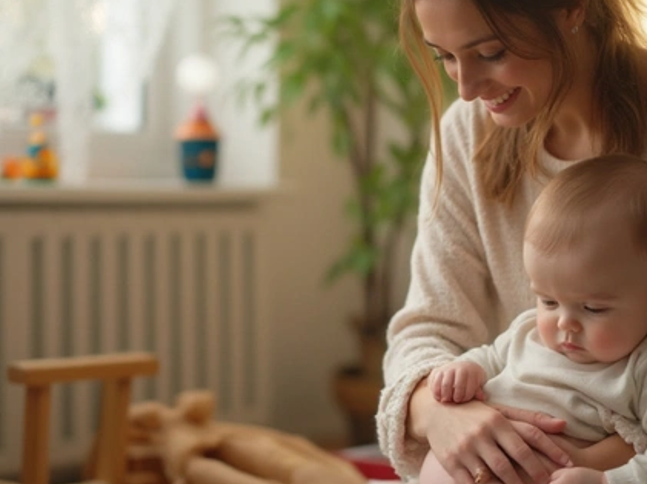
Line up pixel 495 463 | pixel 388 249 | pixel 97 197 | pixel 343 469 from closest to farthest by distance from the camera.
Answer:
pixel 495 463 → pixel 343 469 → pixel 97 197 → pixel 388 249

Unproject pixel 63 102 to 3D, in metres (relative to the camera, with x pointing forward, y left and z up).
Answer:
(2.63, 0.58, 0.31)

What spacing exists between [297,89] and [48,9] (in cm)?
59

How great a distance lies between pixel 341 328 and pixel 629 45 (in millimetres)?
1947

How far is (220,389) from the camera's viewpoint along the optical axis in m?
2.83

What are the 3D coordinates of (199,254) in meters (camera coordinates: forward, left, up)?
(2.80, 0.30, -0.03)

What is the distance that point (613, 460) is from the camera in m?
1.22

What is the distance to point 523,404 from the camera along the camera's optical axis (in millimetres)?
1288

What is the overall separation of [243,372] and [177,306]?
0.25 metres

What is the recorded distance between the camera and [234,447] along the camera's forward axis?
218 cm

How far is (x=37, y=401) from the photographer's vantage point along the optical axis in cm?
207

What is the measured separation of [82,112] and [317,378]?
1.02 meters

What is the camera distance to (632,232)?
1.23m

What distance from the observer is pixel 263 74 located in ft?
9.85

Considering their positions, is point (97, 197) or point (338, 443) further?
point (338, 443)

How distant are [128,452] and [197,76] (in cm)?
103

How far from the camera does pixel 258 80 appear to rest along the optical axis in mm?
3007

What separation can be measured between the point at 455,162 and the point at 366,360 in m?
1.48

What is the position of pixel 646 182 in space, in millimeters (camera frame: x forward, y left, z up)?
(1256, -353, 66)

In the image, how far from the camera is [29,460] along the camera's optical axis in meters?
2.04

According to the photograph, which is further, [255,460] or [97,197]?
[97,197]

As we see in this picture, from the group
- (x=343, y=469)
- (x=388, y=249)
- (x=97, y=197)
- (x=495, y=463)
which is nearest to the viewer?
(x=495, y=463)

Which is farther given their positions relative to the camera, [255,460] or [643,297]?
[255,460]
